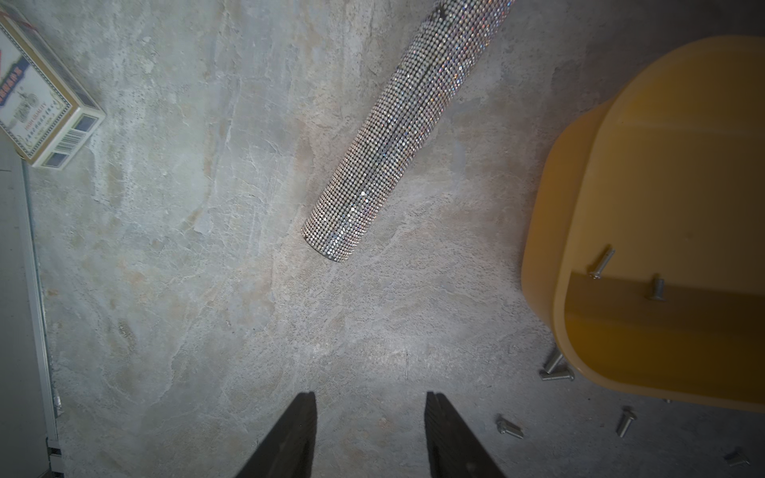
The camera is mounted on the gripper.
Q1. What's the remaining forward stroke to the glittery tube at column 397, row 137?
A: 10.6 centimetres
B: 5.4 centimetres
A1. A

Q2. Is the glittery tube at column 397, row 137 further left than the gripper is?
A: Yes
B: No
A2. B

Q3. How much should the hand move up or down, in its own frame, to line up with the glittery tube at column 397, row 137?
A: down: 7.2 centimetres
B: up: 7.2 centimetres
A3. B

